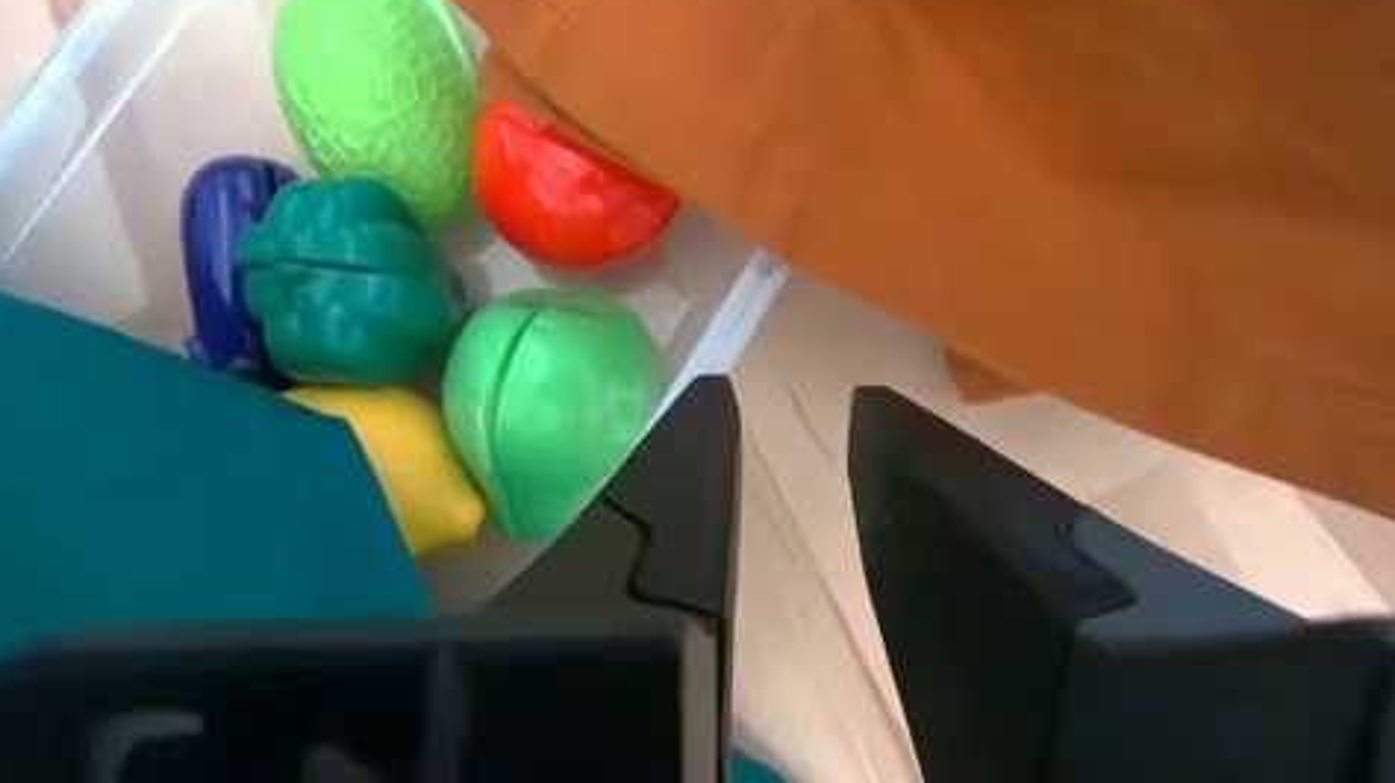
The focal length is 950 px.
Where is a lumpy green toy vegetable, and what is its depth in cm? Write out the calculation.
Location: (354, 307)
Endpoints: (245, 282), (451, 282)
Size in pixels = 451 - 245 = 206 px
Physical size ~ 4.8 cm
Depth = focal length * physical size / size in pixels = 950 * 4.8 / 206 = 22.1 cm
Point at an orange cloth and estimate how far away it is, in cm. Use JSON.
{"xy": [1152, 80], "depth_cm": 14.7}
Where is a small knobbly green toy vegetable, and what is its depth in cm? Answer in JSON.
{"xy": [375, 60], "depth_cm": 23.7}
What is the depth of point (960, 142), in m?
0.186
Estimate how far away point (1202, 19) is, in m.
0.134
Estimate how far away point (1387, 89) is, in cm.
11.6
